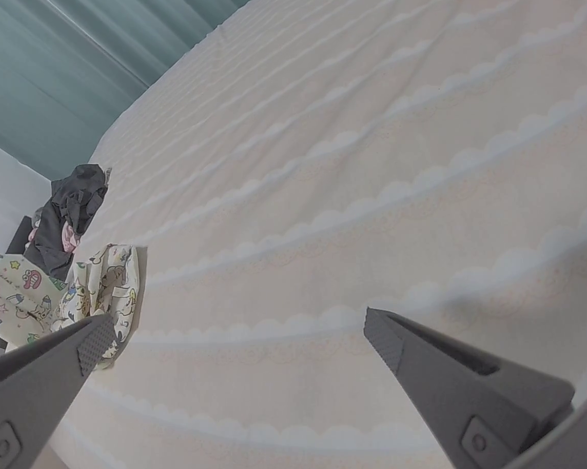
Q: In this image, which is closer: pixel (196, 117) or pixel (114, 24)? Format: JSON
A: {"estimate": "pixel (196, 117)"}
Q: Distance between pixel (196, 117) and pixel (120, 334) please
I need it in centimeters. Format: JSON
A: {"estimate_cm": 42.6}
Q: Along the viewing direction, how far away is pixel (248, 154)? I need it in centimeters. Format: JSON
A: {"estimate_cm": 32.2}
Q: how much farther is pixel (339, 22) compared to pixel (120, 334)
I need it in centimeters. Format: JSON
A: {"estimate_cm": 6.2}
